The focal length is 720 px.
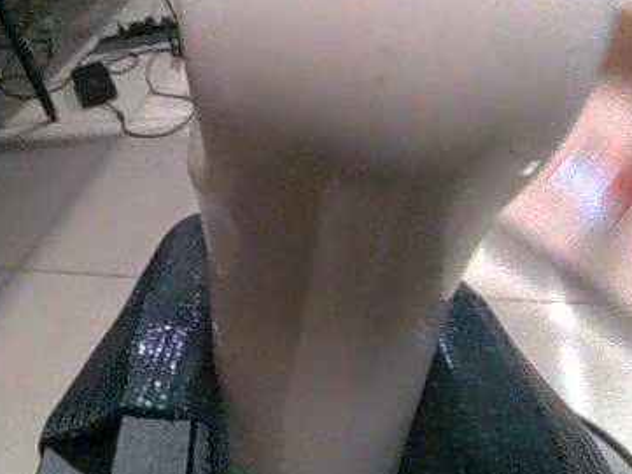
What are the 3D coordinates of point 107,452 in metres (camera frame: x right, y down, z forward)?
(-0.017, 0.018, 0.059)

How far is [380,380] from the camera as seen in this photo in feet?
0.203

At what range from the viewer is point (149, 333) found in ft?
0.211

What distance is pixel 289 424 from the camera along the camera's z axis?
0.065m

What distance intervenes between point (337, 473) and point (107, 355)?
2.4 cm

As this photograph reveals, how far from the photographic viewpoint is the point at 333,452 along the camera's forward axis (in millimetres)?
67

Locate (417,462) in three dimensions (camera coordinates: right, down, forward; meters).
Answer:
(0.009, 0.020, 0.067)

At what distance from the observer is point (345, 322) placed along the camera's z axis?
0.188 ft

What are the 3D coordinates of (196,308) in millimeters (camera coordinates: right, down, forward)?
(-11, 7, 66)

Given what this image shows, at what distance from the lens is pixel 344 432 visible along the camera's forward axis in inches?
2.57

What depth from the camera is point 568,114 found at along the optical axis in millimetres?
64

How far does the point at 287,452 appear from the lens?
0.068 meters

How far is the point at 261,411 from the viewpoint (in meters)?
0.065
